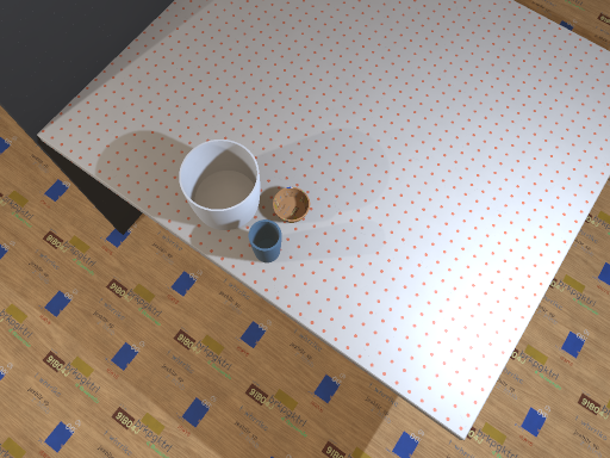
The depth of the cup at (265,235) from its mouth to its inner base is 86 millimetres.
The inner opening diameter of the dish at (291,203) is 67 millimetres.
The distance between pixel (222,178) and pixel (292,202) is 152 millimetres.
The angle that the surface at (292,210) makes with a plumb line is 90 deg.
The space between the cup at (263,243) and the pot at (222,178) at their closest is 35 millimetres.
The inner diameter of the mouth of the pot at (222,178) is 137 millimetres.
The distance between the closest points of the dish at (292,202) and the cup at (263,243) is 35 millimetres.
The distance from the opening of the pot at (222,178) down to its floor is 110 millimetres.
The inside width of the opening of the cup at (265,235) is 52 millimetres.
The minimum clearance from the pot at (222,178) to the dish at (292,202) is 27 millimetres.
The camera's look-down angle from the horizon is 70 deg.
